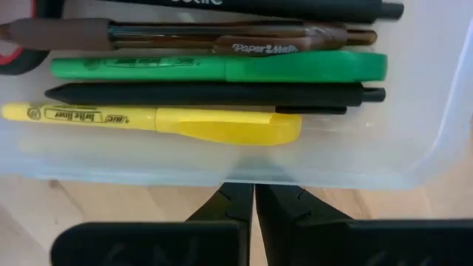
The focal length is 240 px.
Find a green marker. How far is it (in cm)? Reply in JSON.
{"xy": [329, 66], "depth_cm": 8.5}
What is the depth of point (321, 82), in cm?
9.1
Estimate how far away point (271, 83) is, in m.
0.093
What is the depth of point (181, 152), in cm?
12.1
